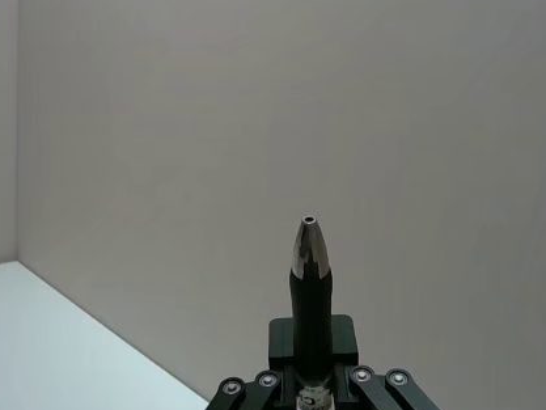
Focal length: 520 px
| range pixel (381, 5) to the dark pen at (309, 279) | 26.8 cm |
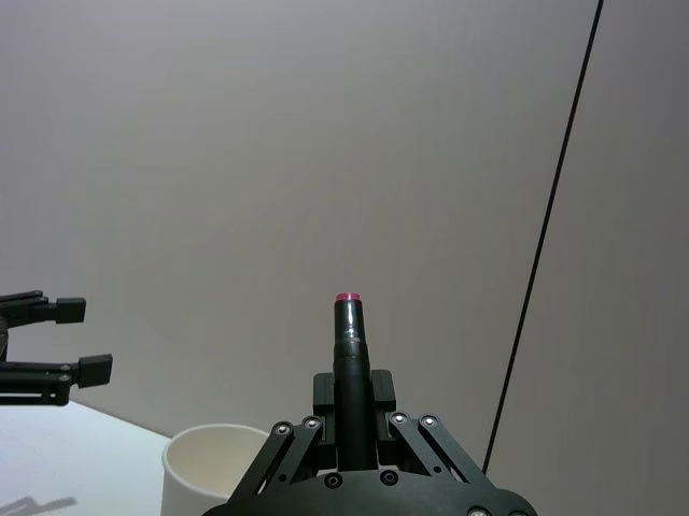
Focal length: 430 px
| range the pen at (347, 334) to the cup at (210, 473) | 22.6 cm |
